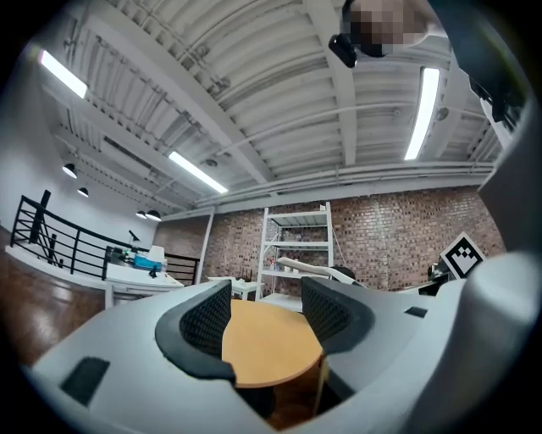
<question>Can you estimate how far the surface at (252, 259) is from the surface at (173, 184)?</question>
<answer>3.18m.</answer>
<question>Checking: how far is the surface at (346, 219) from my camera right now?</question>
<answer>2.13m.</answer>
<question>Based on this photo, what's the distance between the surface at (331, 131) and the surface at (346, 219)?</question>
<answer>1.53m.</answer>
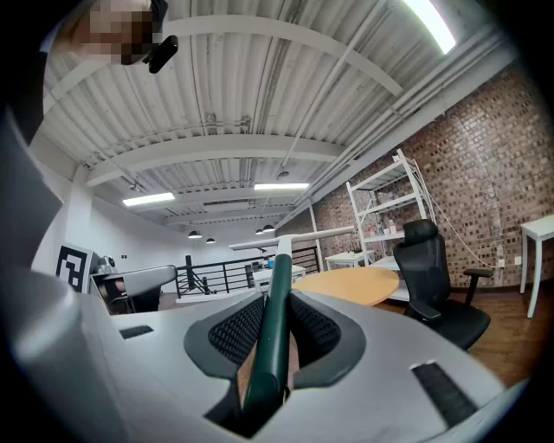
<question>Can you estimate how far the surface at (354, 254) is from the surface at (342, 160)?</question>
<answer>1.93m.</answer>
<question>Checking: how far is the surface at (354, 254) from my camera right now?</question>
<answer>2.23m.</answer>
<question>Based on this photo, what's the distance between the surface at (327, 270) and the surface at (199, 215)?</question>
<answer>5.27m.</answer>
